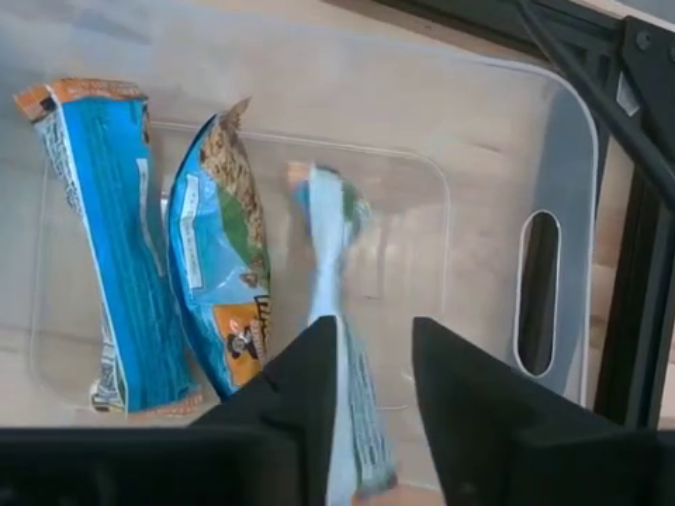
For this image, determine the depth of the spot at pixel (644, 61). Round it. 8 inches
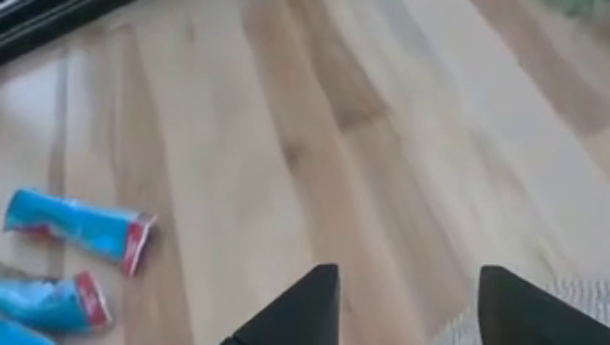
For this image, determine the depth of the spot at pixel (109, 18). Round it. 24 inches
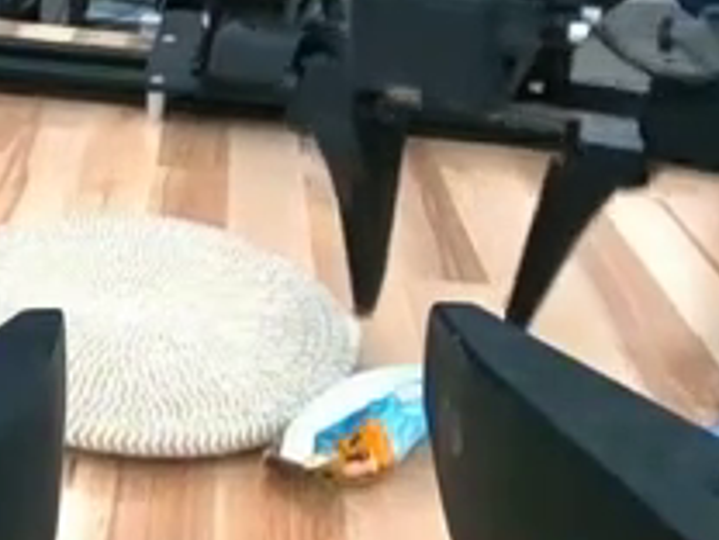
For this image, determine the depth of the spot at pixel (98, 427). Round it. 16 inches
